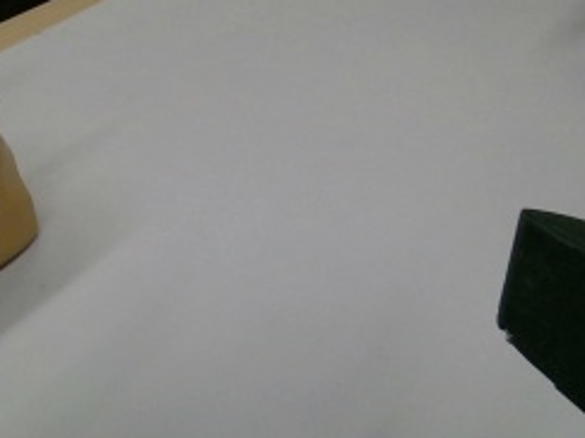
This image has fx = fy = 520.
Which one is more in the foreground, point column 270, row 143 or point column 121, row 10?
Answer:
Point column 270, row 143
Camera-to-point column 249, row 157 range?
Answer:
277 mm
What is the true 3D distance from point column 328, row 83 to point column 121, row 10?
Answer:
203 mm
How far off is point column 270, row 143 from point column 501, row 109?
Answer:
133 mm
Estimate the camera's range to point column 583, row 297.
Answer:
83 mm
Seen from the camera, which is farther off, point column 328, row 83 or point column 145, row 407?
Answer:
Point column 328, row 83
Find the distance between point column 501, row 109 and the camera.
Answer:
316 mm
